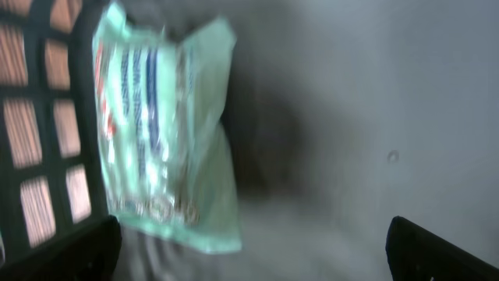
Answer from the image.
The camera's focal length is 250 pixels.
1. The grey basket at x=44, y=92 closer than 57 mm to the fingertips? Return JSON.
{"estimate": false}
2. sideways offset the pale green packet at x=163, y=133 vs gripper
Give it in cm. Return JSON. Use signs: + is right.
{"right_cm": -3.9}
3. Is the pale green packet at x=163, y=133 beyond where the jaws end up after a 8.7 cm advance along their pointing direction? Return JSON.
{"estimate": false}
